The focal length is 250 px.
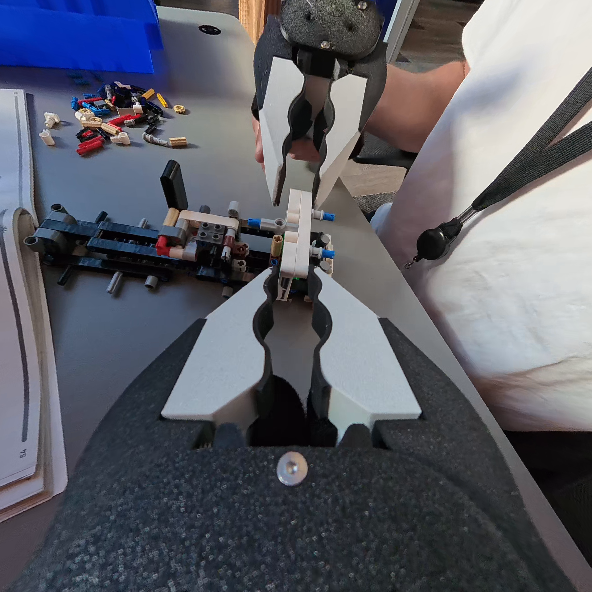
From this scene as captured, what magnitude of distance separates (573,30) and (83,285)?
0.376m

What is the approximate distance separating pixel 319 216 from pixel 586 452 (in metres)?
0.357

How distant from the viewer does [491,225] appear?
19.7cm

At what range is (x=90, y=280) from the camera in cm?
18.2

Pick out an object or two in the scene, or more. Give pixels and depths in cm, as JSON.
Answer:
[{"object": "blue bin", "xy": [77, 35], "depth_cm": 27.1}, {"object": "long black lego chassis", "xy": [121, 243], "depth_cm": 17.7}]

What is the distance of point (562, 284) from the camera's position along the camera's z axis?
0.183 meters

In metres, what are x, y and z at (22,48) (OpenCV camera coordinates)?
(-0.295, -0.267, 0.268)

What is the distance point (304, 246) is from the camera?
0.501 ft

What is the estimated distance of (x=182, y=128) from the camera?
0.282 metres

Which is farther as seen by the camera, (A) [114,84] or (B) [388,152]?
(B) [388,152]

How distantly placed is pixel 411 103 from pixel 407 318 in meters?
0.285

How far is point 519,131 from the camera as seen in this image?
0.597 feet

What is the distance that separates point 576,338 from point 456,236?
113mm

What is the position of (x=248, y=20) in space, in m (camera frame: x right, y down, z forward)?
(-0.119, -0.692, 0.623)

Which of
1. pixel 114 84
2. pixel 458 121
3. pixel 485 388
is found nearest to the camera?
pixel 458 121

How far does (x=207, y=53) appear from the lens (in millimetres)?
374

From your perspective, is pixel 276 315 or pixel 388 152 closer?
pixel 276 315

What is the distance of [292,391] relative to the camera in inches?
6.73
